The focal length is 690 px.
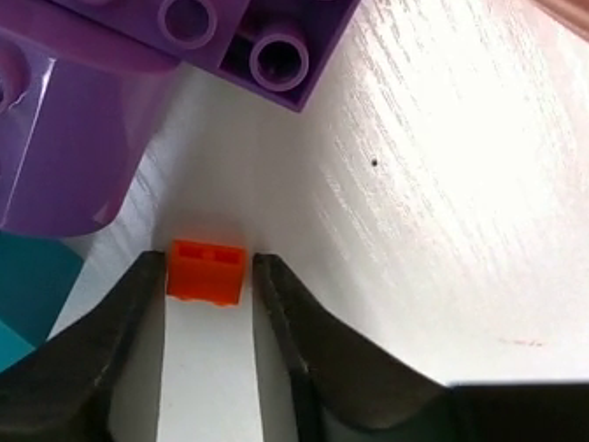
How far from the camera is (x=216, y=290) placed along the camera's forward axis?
5.85 inches

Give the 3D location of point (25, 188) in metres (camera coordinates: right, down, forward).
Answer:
(-0.041, -0.005, 0.100)

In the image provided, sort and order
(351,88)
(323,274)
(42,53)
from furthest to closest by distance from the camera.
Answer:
(323,274) > (351,88) > (42,53)

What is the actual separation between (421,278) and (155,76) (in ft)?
0.257

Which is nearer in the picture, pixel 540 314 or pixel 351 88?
pixel 351 88

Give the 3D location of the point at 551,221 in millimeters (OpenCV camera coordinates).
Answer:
(52, 0, 147)

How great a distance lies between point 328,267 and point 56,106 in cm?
7.4

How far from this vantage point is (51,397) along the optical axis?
0.074 m

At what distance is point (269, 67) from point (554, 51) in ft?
0.181

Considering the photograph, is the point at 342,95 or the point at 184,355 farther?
the point at 184,355

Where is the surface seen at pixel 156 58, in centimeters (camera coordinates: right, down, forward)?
(-2.2, -2.6, 10.6)

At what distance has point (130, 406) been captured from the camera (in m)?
0.092

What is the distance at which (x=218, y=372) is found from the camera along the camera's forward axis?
165 millimetres

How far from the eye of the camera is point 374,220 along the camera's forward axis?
146 mm

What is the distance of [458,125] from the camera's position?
0.137m

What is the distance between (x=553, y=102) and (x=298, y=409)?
85 mm

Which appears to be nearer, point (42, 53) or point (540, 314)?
point (42, 53)

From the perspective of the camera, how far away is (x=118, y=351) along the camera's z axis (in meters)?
0.091

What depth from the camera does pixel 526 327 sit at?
159 millimetres

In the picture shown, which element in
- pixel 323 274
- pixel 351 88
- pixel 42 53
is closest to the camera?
pixel 42 53

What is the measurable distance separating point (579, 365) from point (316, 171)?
0.077 meters

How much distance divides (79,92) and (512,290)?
0.103 meters

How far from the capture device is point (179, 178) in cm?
14.1
